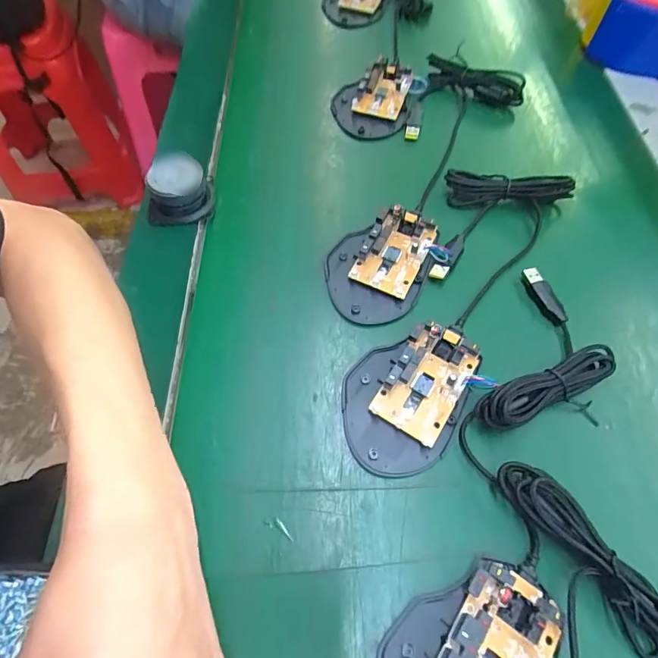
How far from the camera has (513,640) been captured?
8.38 inches

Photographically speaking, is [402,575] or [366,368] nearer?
[402,575]

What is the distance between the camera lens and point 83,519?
173 millimetres

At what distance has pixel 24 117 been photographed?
3.991 feet

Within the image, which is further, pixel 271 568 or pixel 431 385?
pixel 431 385

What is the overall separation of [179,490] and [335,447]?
9.7 cm

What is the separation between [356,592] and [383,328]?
0.520 feet

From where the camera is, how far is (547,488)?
0.760ft

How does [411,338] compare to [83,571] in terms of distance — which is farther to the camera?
[411,338]

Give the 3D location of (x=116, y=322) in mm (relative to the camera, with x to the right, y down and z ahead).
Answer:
(-125, -4, 259)

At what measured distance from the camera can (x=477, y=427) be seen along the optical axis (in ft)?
0.900

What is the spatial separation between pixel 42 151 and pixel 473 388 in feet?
4.913

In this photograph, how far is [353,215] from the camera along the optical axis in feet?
1.262

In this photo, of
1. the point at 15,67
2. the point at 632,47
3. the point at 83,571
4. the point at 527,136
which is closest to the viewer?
the point at 83,571

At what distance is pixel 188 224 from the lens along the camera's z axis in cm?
34.6

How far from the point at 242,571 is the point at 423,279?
0.221 meters

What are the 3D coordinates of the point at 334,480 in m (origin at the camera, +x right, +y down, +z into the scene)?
(0.003, 0.088, 0.256)

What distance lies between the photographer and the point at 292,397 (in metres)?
0.278

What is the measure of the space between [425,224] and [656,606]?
0.855 ft

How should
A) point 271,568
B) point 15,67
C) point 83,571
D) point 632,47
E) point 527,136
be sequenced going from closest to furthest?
point 83,571
point 271,568
point 527,136
point 632,47
point 15,67

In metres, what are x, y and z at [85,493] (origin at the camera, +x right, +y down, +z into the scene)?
(-0.098, 0.066, 0.178)

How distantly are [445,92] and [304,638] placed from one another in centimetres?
46.1

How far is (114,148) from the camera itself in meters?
1.117
